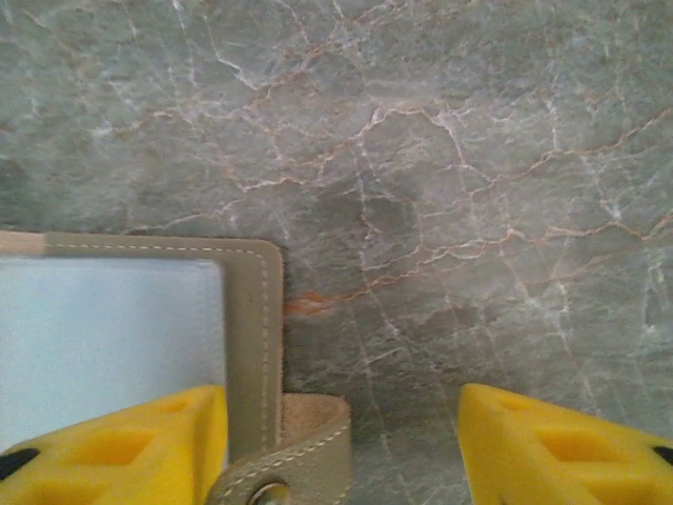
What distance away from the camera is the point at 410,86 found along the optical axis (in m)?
0.10

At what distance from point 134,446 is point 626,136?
0.414 feet

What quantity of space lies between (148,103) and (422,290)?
0.08 m

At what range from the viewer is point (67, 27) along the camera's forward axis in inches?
4.01

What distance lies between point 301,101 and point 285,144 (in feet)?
0.04

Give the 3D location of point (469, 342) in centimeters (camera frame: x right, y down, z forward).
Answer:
(3.3, 2.4, 10.5)

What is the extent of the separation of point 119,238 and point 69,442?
0.172 ft

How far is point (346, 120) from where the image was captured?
101mm

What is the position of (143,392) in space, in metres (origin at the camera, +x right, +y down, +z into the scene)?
(-0.051, 0.037, 0.105)

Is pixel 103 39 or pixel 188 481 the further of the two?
pixel 103 39

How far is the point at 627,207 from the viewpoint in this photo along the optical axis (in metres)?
0.10

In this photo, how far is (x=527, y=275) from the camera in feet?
0.34

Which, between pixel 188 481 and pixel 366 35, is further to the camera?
pixel 366 35

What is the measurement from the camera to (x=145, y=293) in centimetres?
10.3

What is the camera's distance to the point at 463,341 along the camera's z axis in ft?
0.34

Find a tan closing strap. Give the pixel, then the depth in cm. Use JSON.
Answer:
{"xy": [299, 458], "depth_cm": 8.4}

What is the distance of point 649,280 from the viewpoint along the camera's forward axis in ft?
0.34
